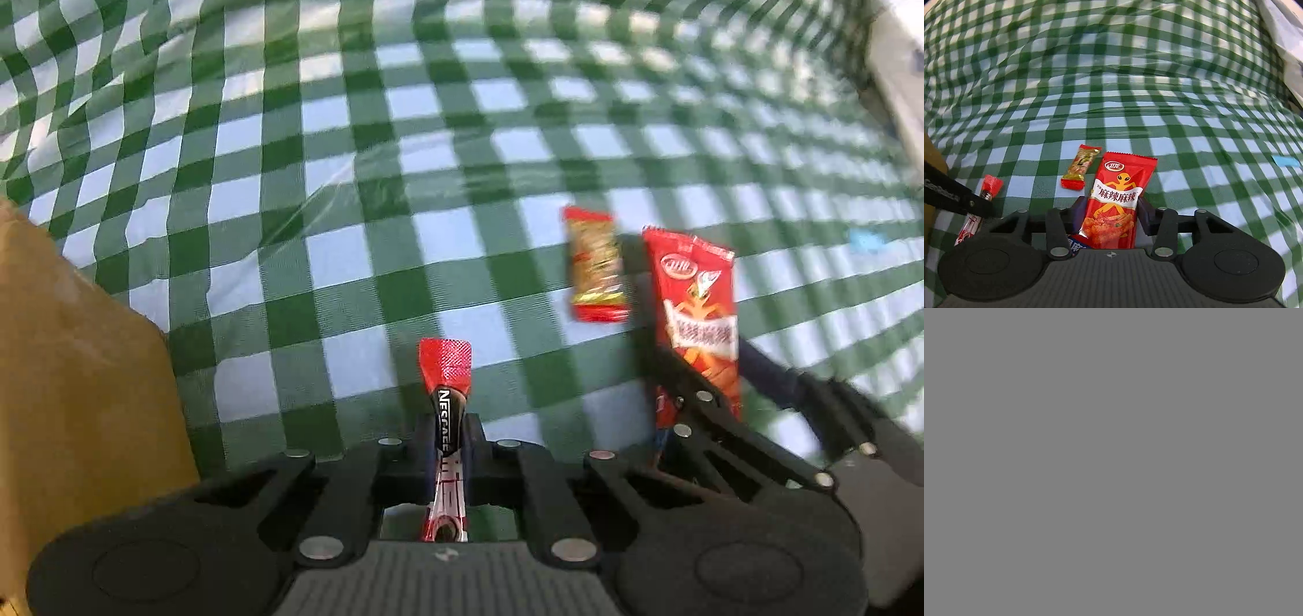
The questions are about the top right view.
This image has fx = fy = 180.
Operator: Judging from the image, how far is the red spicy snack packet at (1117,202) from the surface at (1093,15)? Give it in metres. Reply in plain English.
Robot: The direct distance between the red spicy snack packet at (1117,202) and the surface at (1093,15) works out to 0.389m.
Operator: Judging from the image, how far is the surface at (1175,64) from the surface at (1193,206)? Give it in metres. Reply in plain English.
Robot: The direct distance between the surface at (1175,64) and the surface at (1193,206) works out to 0.350m.
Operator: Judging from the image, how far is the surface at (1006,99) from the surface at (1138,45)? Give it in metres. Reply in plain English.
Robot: The direct distance between the surface at (1006,99) and the surface at (1138,45) works out to 0.328m.
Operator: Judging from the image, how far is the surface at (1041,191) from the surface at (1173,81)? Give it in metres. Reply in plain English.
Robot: The direct distance between the surface at (1041,191) and the surface at (1173,81) works out to 0.365m.
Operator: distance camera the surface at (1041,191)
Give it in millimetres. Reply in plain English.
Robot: The z-distance from the camera to the surface at (1041,191) is 179mm.
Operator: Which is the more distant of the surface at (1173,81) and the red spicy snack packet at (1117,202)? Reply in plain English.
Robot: Of the surface at (1173,81) and the red spicy snack packet at (1117,202), the more distant from the viewpoint is the surface at (1173,81).
